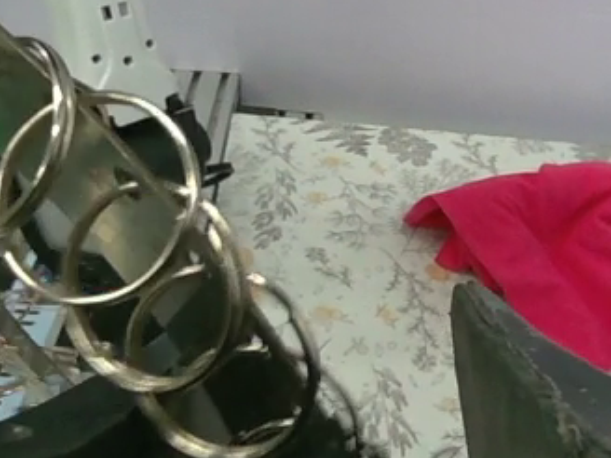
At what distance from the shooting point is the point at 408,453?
46.4 centimetres

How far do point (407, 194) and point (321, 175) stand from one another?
0.08 m

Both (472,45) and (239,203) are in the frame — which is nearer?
(239,203)

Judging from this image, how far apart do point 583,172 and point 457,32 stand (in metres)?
0.25

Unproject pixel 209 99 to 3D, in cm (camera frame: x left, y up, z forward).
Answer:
(9.8, 13.4, 75.9)

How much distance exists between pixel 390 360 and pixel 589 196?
0.21 meters

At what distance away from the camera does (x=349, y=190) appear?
26.06 inches

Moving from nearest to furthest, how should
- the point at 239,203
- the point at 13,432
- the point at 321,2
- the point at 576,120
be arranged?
the point at 13,432
the point at 239,203
the point at 321,2
the point at 576,120

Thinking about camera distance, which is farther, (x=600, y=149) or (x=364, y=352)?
(x=600, y=149)

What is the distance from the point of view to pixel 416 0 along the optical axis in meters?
0.73

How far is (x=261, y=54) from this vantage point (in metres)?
0.78

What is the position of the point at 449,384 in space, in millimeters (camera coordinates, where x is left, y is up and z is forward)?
(-101, -108, 507)

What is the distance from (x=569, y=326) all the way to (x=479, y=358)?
1.449ft

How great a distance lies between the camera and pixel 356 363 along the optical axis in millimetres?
516

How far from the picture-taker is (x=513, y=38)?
75.1cm

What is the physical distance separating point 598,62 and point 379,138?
0.26 metres

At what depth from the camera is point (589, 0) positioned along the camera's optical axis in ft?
2.36

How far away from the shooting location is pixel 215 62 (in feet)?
2.60

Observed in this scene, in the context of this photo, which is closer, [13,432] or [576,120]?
[13,432]

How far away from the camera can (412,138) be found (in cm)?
73.4

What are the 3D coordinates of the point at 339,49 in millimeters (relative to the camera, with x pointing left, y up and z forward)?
(-37, 192, 773)

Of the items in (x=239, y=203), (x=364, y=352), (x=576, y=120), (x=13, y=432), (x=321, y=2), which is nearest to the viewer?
(x=13, y=432)

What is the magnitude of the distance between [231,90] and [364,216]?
0.768 feet
